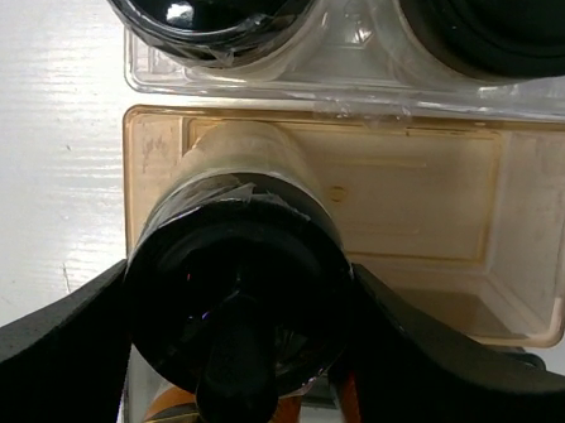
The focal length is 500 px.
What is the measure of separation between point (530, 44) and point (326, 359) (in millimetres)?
87

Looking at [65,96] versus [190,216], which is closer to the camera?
[190,216]

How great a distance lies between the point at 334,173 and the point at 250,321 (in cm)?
13.6

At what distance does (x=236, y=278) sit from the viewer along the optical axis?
0.377 feet

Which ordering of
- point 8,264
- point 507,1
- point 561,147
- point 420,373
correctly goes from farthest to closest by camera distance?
point 8,264, point 561,147, point 507,1, point 420,373

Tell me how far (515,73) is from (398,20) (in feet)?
0.123

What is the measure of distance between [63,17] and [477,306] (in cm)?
23.6

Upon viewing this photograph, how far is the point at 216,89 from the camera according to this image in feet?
0.732

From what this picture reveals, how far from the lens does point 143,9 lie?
0.369ft

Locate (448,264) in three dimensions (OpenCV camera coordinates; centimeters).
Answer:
(7.8, 2.5, 23.8)

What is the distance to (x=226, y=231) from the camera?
0.114 metres

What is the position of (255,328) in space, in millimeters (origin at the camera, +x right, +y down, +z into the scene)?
(-6, 24, 102)

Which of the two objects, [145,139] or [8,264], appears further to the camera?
[8,264]

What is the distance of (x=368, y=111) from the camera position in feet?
0.728

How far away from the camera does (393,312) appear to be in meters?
0.103

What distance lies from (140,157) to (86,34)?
0.198 ft

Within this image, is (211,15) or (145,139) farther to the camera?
(145,139)

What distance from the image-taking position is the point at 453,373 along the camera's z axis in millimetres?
71

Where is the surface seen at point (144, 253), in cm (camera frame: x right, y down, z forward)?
(-3.3, 1.0, 11.6)

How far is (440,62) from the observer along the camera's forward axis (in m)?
0.134

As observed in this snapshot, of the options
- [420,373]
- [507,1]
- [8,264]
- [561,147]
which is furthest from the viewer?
[8,264]

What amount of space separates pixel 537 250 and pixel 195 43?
19.1 cm

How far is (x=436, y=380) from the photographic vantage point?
71 mm
